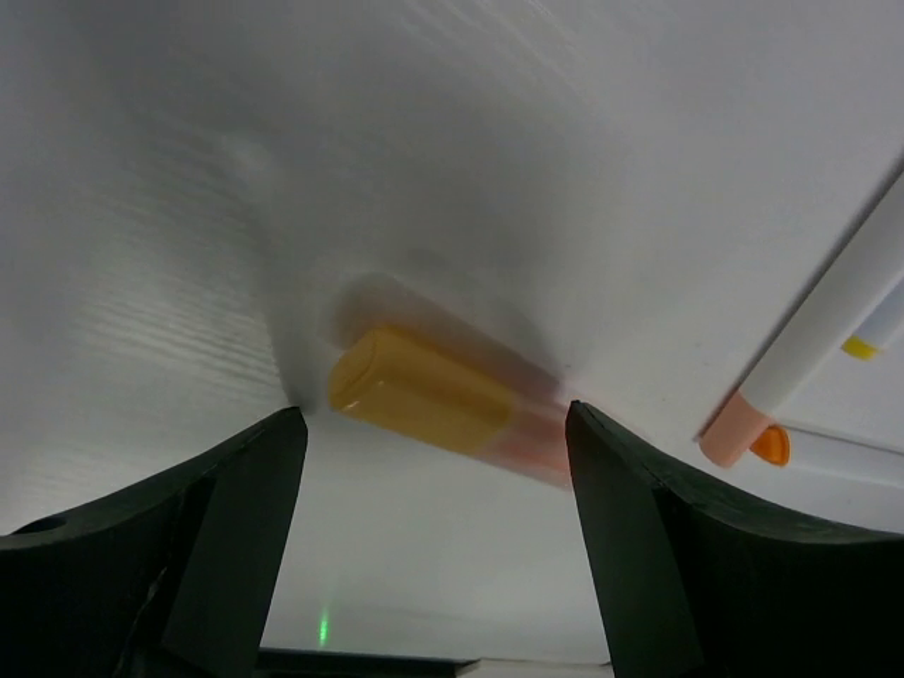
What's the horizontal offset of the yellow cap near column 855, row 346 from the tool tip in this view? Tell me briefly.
112mm right or so.
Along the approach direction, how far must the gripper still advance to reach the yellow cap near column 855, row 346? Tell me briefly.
Something like 12mm.
